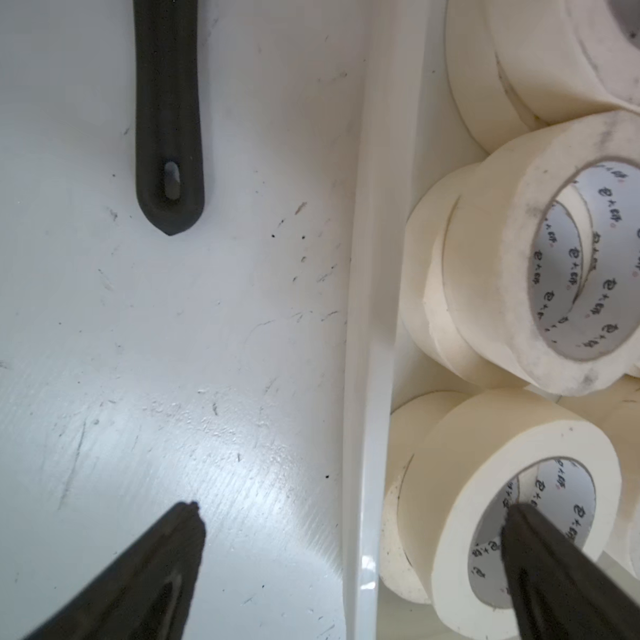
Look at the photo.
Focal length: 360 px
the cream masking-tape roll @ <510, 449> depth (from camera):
15.8 cm
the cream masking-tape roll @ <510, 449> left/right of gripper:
right
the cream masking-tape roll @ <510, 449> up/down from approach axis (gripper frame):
down 3.2 cm
